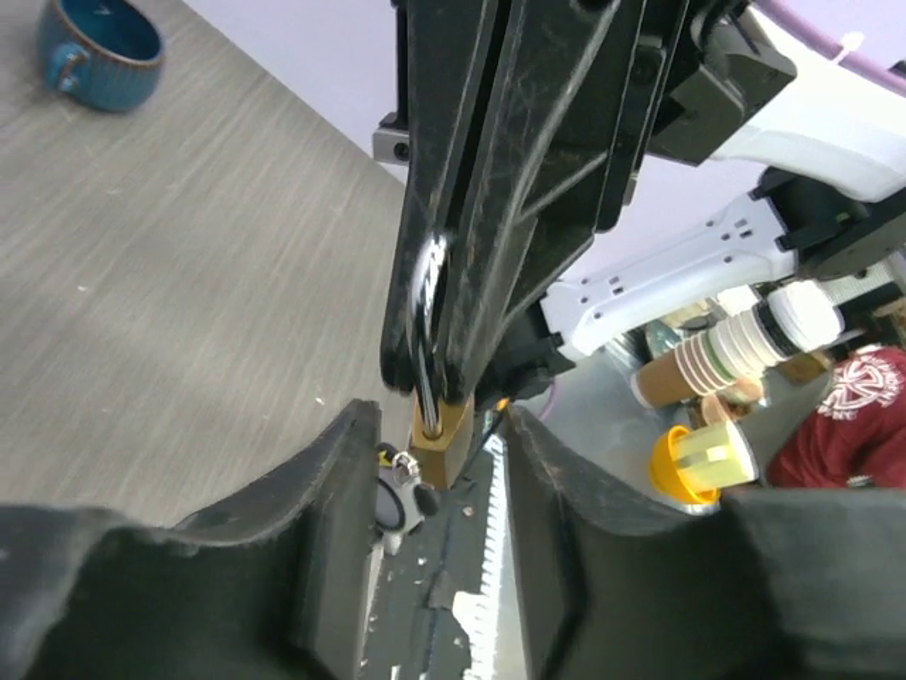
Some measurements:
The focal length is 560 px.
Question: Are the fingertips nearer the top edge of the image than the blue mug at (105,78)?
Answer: No.

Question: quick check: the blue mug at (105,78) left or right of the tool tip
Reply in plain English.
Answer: For alignment with the blue mug at (105,78), the direction of travel is left.

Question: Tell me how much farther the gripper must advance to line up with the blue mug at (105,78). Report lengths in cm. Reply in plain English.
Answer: The forward offset of the blue mug at (105,78) from the gripper's fingertips along the gripper's pointing direction is 35.3 cm.

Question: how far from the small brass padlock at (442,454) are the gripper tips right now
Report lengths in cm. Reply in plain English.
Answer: Distance from the claw tips to the small brass padlock at (442,454) is estimated at 2.5 cm.

